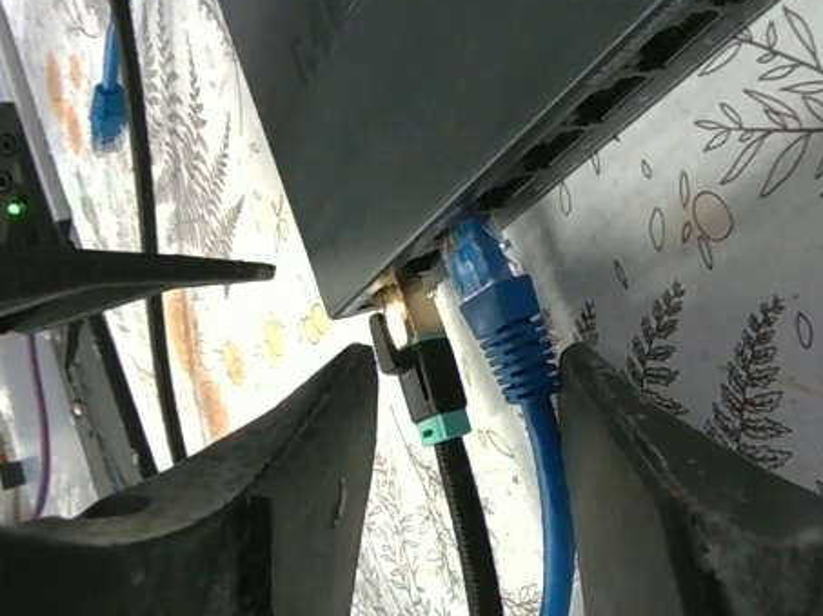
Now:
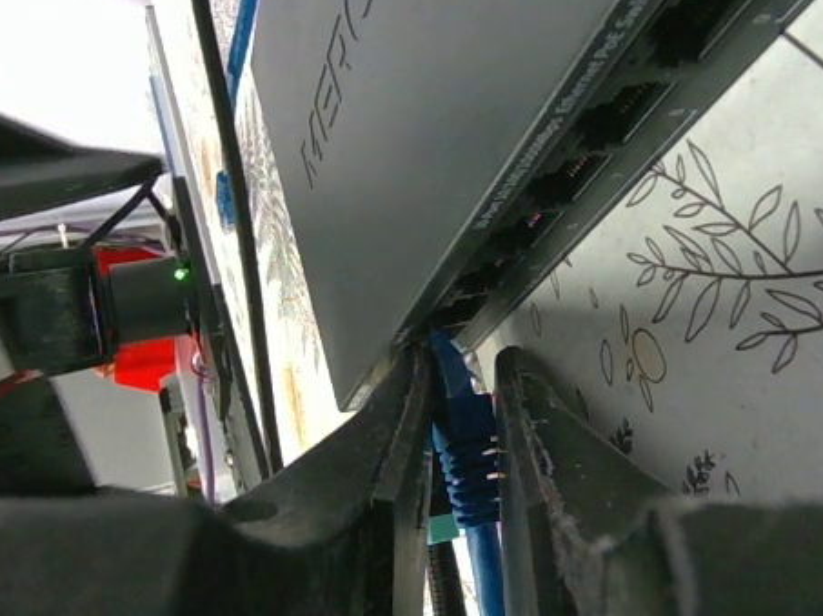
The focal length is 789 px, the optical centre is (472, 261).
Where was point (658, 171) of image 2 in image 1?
[743, 39]
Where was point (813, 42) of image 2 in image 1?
out of view
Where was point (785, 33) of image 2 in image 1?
out of view
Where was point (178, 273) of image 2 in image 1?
[12, 208]
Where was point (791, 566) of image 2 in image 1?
on the gripper
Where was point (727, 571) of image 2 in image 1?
on the gripper
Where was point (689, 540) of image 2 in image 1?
on the gripper
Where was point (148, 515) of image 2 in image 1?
on the gripper
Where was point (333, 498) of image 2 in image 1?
on the gripper
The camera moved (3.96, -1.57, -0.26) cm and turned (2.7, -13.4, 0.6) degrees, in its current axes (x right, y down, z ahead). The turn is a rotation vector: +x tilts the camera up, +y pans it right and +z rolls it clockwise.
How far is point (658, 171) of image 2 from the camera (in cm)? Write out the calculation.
In image 1: (743, 39)
Lens distortion: small
With the camera's turn undone = (743, 39) rotated by (-2.7, 13.4, -0.6) degrees = (964, 51)
Shift in x = 964 - 658 = 306 px
Pixels from centre = 964 - 472 = 492 px
Depth = (focal length · move right - pixels from centre · move ahead) / shift = (789 · 3.96 - 492 · (-0.26)) / 306 = (3124.44 - (-127.92)) / 306 = 3252.36 / 306 = 10.6 cm
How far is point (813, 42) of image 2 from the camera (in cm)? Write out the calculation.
In image 1: out of view, so can't triangulate
Depth by eye ≈ 8.1 cm
